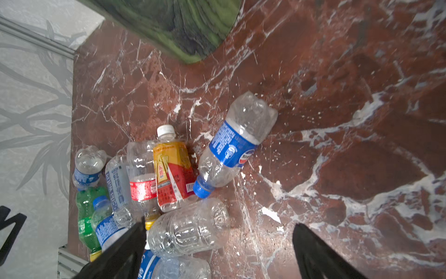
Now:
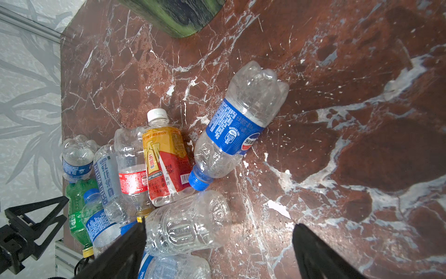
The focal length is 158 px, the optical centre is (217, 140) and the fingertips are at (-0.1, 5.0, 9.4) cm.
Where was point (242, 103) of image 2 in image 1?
[239, 126]
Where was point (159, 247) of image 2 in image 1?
[166, 248]
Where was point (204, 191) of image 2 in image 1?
[206, 199]
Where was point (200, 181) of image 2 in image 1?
[203, 190]
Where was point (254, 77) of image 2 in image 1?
[249, 105]
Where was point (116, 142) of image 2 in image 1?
[128, 153]
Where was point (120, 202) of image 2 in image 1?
[129, 208]
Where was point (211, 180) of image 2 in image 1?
[212, 189]
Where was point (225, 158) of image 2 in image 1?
[225, 170]
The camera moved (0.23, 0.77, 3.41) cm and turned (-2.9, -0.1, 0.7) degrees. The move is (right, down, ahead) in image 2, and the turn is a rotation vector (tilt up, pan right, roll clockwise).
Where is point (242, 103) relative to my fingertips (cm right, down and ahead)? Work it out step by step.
Match in image 1: (239, 126)
Lens distortion: small, but non-square pixels can throw off triangulation
Depth by eye ~ 15.5 cm
Right of the camera ~ 2.4 cm
Down from the camera ~ -3.4 cm
Offset = (right, down, depth) - fingertips = (2.4, -3.4, 15.5) - (-0.1, 5.0, 9.4) = (2.5, -8.4, 6.1) cm
If I closed now, would that point be between the fingertips? no
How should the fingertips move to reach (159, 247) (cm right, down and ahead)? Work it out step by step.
Match in image 1: (166, 248)
Lens distortion: small
With the camera's turn undone = (166, 248) rotated by (2.9, 0.1, -0.7) degrees = (169, 237)
Shift in x = 169 - 159 = 10 px
Pixels from centre = 169 - 217 = -48 px
Depth = (focal length * move right - pixels from centre * move ahead) / shift = (158 * 0.23 - (-48) * 3.41) / 10 = (36.34 - (-163.68)) / 10 = 200.02 / 10 = 20.0 cm
Right of the camera ~ -7.4 cm
Down from the camera ~ 12.7 cm
Offset = (right, down, depth) - fingertips = (-7.4, 12.7, 20.0) - (-0.1, 5.0, 9.4) = (-7.3, 7.7, 10.6) cm
If I closed now, would that point be between the fingertips? no
